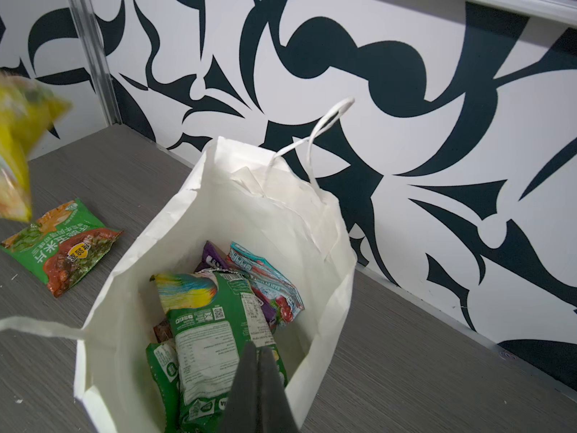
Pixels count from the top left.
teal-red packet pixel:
(261, 277)
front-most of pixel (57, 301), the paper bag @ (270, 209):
The paper bag @ (270, 209)
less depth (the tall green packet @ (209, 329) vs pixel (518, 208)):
The tall green packet @ (209, 329)
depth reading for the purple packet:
30.5 centimeters
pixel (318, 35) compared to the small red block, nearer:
Not found
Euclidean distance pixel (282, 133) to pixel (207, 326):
35.3 centimeters
